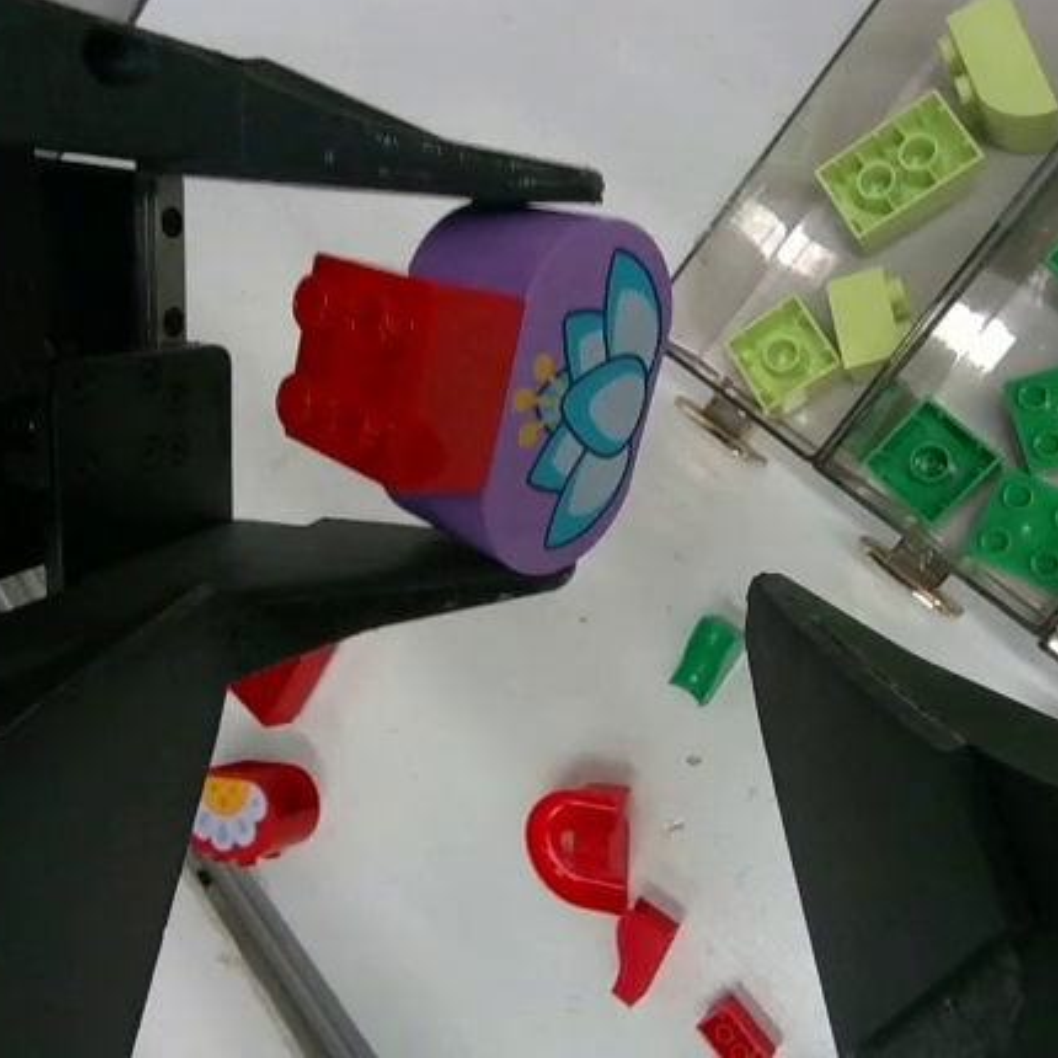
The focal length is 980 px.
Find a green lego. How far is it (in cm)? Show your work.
Location: (906, 171)
Edge pixels: (874, 132), (932, 214)
Apparent size = sqrt((932 - 874)**2 + (214 - 132)**2) = 100 px
True size ~ 3.6 cm
Distance from the camera = focal length * true size / apparent size = 980 * 3.6 / 100 = 35.3 cm
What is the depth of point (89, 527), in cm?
17.5
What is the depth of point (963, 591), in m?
0.334
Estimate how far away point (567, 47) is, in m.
0.433
